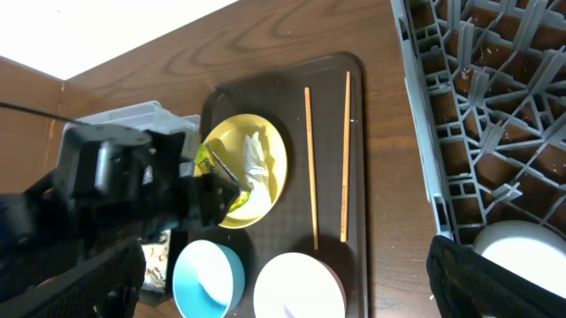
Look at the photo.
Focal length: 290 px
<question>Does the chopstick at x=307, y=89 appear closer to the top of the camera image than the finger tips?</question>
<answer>Yes</answer>
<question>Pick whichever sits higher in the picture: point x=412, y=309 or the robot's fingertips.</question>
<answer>The robot's fingertips</answer>
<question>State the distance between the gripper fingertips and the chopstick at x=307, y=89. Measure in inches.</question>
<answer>Approximately 14.9 inches</answer>
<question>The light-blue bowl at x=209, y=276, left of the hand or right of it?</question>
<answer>Left</answer>
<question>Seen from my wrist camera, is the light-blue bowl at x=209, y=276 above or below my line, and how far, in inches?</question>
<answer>11.3 inches down</answer>
